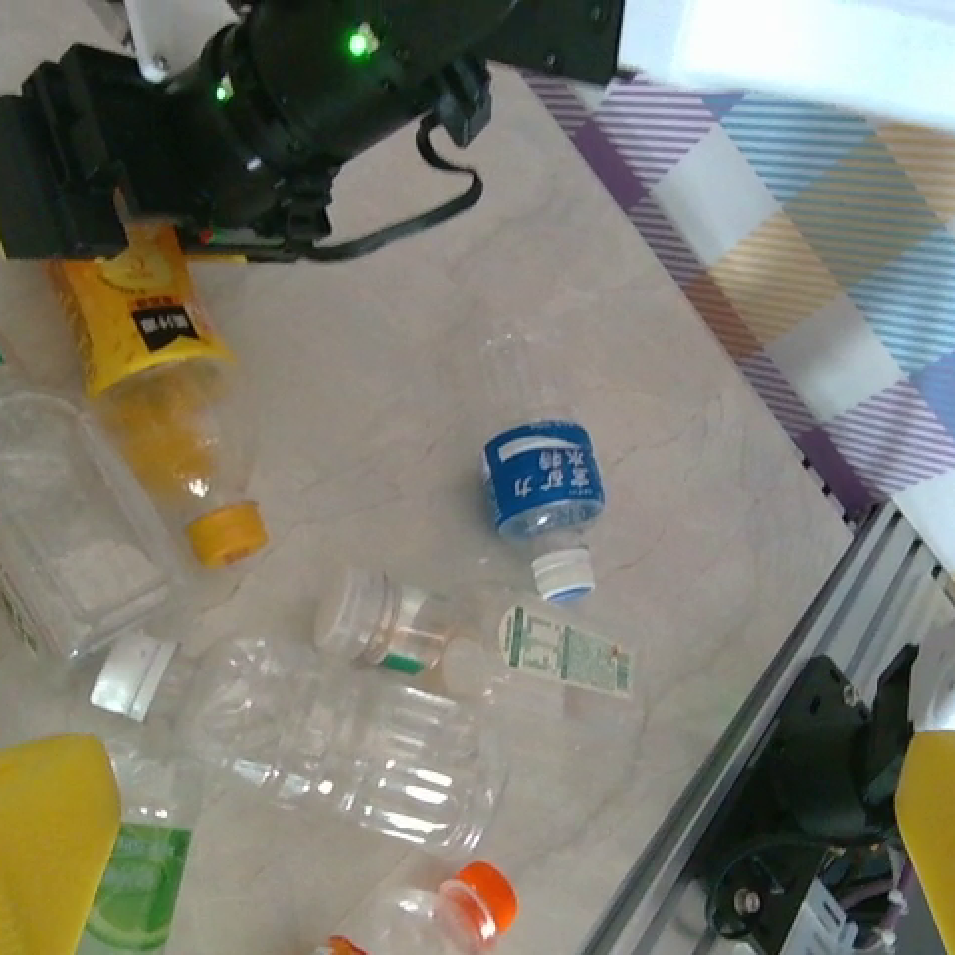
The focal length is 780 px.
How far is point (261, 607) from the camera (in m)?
0.360
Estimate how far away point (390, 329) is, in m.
0.467
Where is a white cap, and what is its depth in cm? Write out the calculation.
Pixel: (562, 572)
Edges: (535, 582), (591, 568)
Span in the image = √((591 − 535)² + (582 − 568)²) = 58 px
Physical span ≈ 3.0 cm
Distance from the camera = focal length × physical span ÷ span in the image = 780 × 3.0 ÷ 58 = 40.3 cm
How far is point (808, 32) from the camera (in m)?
0.190
